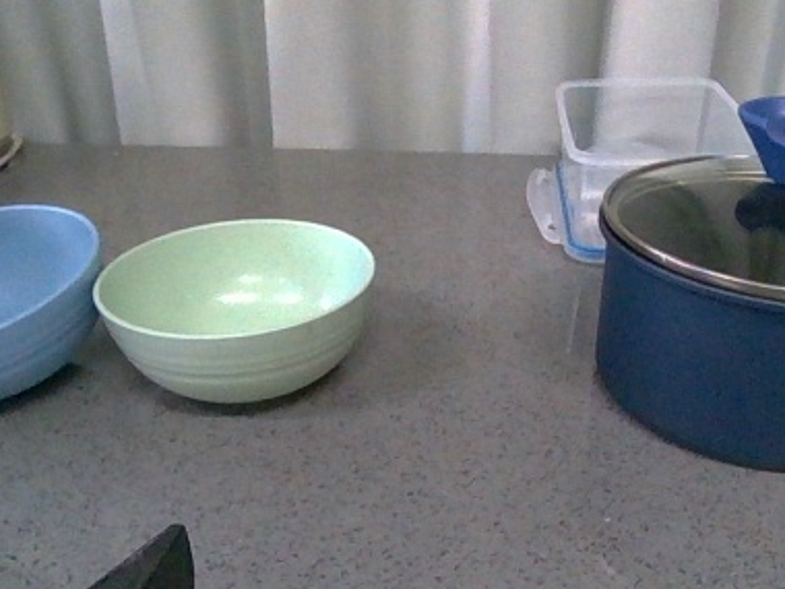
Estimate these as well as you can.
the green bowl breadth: 12.5 cm
